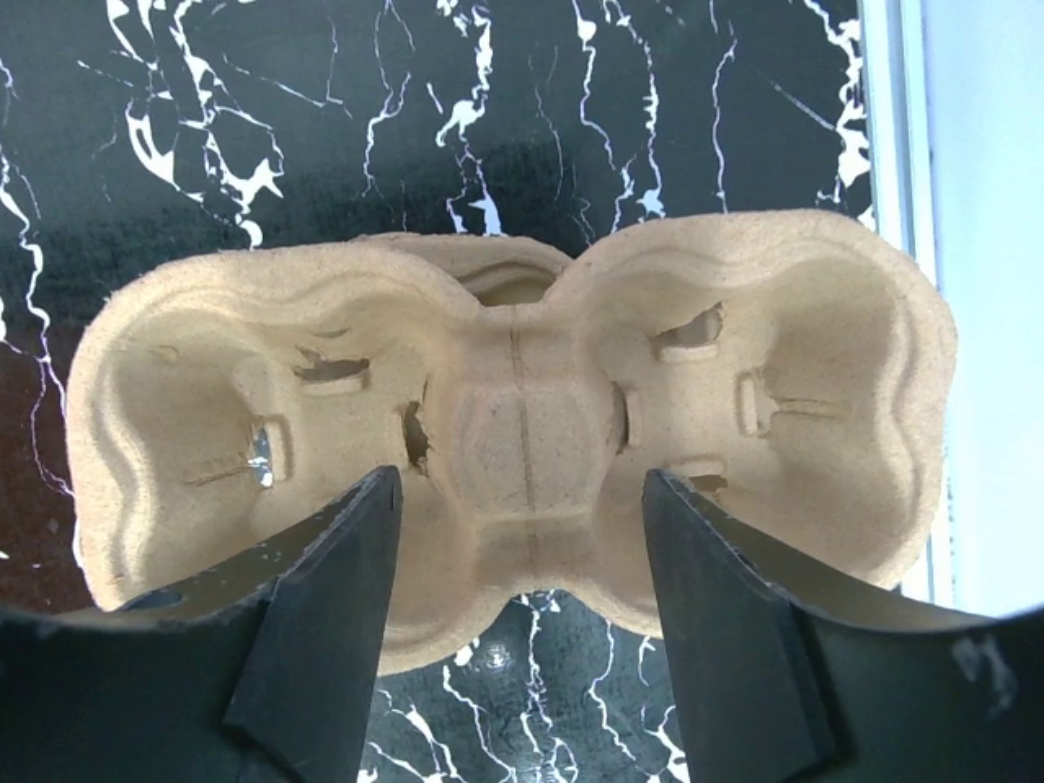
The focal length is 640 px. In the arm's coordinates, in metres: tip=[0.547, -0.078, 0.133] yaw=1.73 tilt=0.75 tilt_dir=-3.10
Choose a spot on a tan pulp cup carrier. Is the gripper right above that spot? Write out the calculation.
Tan pulp cup carrier: pixel (762, 354)
Spot straight below the gripper: (519, 478)
Offset right in the picture ≈ 0.078 m
Offset up in the picture ≈ 0.026 m
Picture right, in the arm's axes = (cos(yaw), sin(yaw)) = (cos(1.73), sin(1.73)) = (-0.159, 0.987)
Picture up, in the arm's axes = (-sin(yaw), cos(yaw)) = (-0.987, -0.159)
Move = offset right × picture right + offset up × picture up = 0.078 × (-0.159, 0.987) + 0.026 × (-0.987, -0.159) = (-0.038, 0.073) m
Goal = tip + move = (0.547, -0.078) + (-0.038, 0.073) = (0.509, -0.005) m
Distance to move = √((-0.038)² + 0.073²) = 0.082 m
Lined up (within 0.02 m)? 0.082 ≥ 0.02, so no
